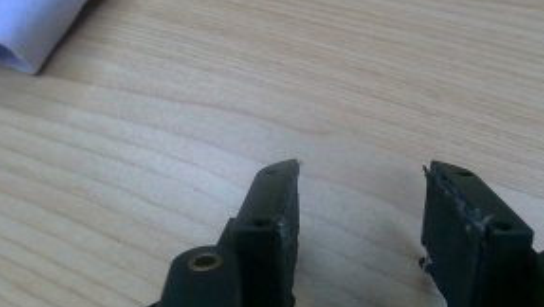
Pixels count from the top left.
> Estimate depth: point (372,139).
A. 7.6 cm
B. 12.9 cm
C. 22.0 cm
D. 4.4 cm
B
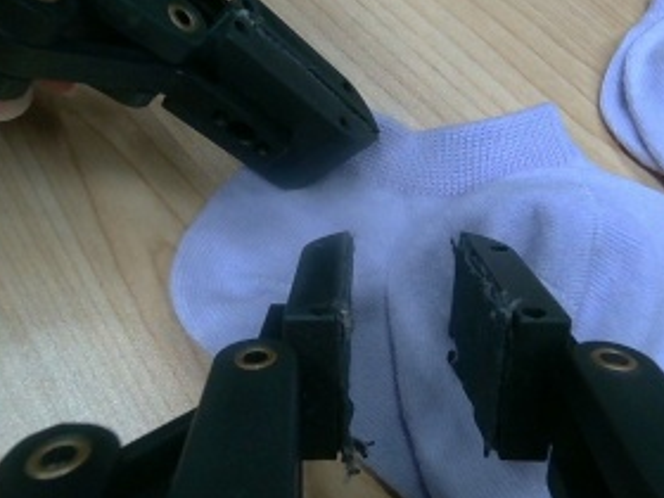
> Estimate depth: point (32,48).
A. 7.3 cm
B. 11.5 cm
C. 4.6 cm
A
